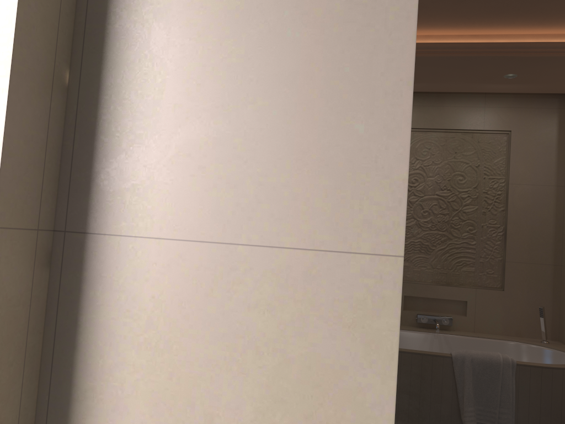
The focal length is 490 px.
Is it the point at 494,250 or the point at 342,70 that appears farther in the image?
the point at 494,250

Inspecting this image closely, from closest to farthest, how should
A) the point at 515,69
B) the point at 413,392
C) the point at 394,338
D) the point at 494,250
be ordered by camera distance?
the point at 394,338 < the point at 413,392 < the point at 515,69 < the point at 494,250

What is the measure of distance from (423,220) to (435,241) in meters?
0.21

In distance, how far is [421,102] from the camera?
4.22 meters

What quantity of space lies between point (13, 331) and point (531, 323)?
4126 millimetres

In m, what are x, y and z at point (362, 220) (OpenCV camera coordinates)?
(0.10, 0.01, 0.61)

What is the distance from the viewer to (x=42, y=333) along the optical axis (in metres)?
0.68

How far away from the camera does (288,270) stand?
2.04 feet

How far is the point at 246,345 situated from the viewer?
624 mm

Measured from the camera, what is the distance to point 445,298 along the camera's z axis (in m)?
4.07

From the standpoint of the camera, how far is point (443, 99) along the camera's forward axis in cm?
418

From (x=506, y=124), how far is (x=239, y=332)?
405cm

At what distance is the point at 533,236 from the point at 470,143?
36.0 inches

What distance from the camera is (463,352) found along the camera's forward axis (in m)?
3.03

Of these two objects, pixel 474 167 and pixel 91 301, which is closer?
pixel 91 301

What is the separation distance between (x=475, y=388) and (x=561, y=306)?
4.69ft

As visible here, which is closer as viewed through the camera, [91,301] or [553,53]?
[91,301]

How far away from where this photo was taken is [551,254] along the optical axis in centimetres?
394

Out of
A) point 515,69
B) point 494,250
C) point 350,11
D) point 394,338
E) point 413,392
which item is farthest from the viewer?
point 494,250

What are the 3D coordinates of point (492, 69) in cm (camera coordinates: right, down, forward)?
(149, -102, 348)

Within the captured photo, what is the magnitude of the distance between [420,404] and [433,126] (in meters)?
2.29

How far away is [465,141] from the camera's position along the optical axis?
4.15 m

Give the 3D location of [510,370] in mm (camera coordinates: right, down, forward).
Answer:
(1366, 949, 2937)
